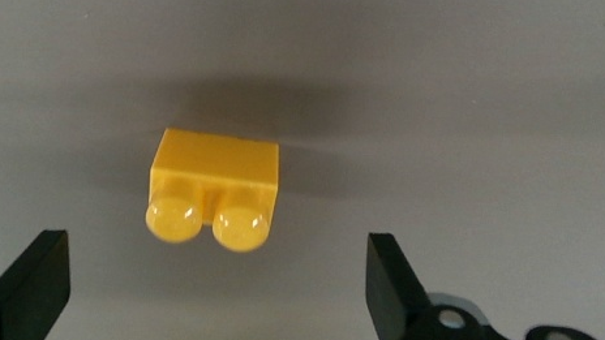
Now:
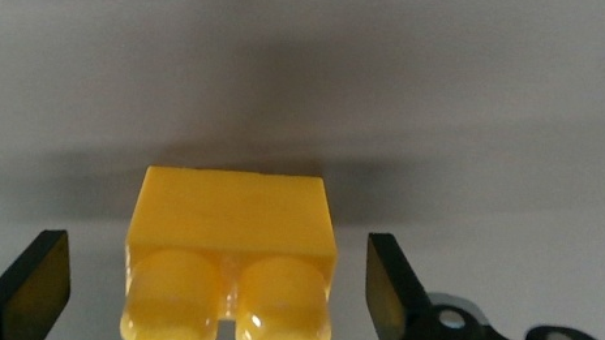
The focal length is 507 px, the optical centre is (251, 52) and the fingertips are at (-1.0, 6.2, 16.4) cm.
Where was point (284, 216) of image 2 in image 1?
[249, 165]
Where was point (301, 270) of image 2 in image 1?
[255, 196]
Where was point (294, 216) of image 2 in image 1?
[255, 166]
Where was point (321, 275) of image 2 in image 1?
[267, 201]
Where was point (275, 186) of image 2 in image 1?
[246, 147]
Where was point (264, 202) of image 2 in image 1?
[237, 156]
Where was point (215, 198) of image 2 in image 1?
[207, 151]
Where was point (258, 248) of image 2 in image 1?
[230, 181]
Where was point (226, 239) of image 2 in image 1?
[211, 174]
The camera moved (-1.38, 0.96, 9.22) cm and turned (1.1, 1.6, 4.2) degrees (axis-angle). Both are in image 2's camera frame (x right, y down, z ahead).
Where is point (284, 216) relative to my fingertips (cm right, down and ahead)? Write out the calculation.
Match in image 1: (249, 165)
Lens distortion: small
Without the rotation = (249, 165) rotated by (-1.1, -1.6, -4.2) degrees = (243, 176)
Shift in x = 243 - 284 = -41 px
Pixels from centre = 243 - 251 = -8 px
Depth = (focal length · move right - pixels from centre · move ahead) / shift = (507 · (-1.38) - (-8) · 9.22) / (-41) = (-699.66 - (-73.76)) / (-41) = -625.9 / (-41) = 15.3 cm
Right of the camera = (x - centre x) · depth / focal length = (284 - 251) · 15.3 / 507 = 1.0 cm
Down from the camera = (y - centre y) · depth / focal length = (216 - 52) · 15.3 / 507 = 4.9 cm
From the fingertips = (right, down, depth) - fingertips = (1.0, 4.9, 15.3) - (-1.0, 6.2, 16.4) = (2.0, -1.3, -1.1) cm
If I closed now, would that point be between the fingertips? maybe
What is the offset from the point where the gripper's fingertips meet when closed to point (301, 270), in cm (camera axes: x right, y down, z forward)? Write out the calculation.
Match in image 1: (255, 196)
Lens distortion: small
Without the rotation = (255, 196) rotated by (-1.1, -1.6, -4.2) degrees = (252, 206)
Shift in y = 206 - 270 = -64 px
Pixels from centre = 206 - 52 = 154 px
Depth = (focal length · move down - pixels from centre · move ahead) / shift = (507 · 0.96 - 154 · 9.22) / (-64) = (486.72 - 1419.88) / (-64) = -933.16 / (-64) = 14.6 cm
Right of the camera = (x - centre x) · depth / focal length = (301 - 251) · 14.6 / 507 = 1.4 cm
Down from the camera = (y - centre y) · depth / focal length = (270 - 52) · 14.6 / 507 = 6.3 cm
From the fingertips = (right, down, depth) - fingertips = (1.4, 6.3, 14.6) - (-1.0, 6.2, 16.4) = (2.4, 0.1, -1.8) cm
If I closed now, would that point be between the fingertips? maybe
